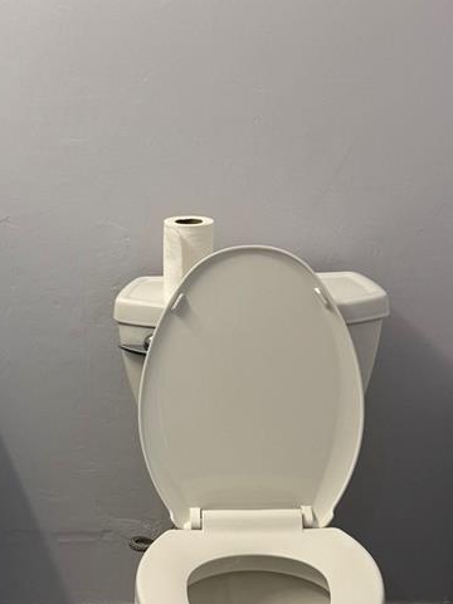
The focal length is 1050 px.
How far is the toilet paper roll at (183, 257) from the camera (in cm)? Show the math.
Edges: (168, 217), (168, 300)
Actual span ≈ 13.7 cm
Apparent span = 300 - 217 = 83 px
Depth = focal length · actual span / apparent span = 1050 · 13.7 / 83 = 173.3 cm
